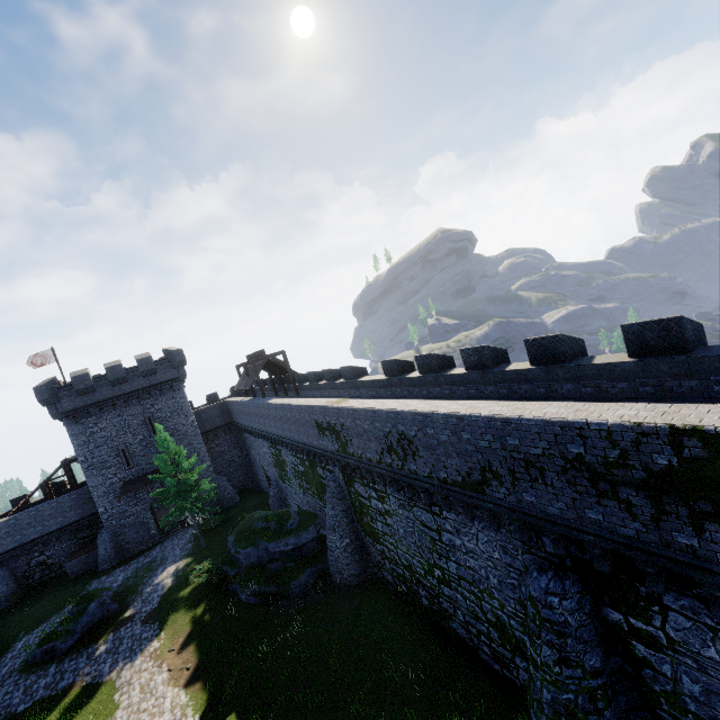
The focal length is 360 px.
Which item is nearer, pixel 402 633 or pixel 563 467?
pixel 563 467

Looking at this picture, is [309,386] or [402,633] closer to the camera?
[402,633]

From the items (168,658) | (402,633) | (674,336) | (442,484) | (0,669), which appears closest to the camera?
(674,336)

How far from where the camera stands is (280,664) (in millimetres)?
16266

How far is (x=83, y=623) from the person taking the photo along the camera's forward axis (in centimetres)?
2233

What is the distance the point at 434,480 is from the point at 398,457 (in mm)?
1812

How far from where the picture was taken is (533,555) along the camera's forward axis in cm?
1000

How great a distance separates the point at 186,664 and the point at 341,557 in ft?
29.5

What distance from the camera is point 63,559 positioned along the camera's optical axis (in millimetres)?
33500

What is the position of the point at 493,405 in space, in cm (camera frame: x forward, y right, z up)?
(971, 360, -123)

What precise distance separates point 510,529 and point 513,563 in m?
1.22

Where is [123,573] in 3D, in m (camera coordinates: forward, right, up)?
(29.55, -19.44, -17.50)

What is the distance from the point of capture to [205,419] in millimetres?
39562

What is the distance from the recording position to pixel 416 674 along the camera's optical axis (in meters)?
13.8

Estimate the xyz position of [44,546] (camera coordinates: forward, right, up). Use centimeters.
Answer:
(3281, -2876, -1697)

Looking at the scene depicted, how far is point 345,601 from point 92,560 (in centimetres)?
2792

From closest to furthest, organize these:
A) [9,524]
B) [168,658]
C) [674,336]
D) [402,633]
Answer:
[674,336] < [402,633] < [168,658] < [9,524]

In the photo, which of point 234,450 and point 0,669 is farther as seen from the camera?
point 234,450

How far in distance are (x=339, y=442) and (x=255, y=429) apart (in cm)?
1657

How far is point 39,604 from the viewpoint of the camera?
94.4ft

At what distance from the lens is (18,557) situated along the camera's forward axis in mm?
31906

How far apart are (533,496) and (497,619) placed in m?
6.53

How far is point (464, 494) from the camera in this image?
1096cm
